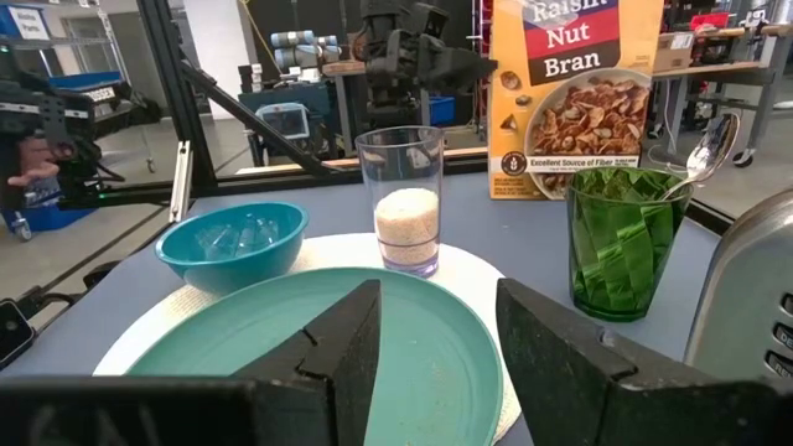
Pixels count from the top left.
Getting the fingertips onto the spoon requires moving 21.5 centimeters to the right, 0.3 centimeters up and 19.0 centimeters forward.
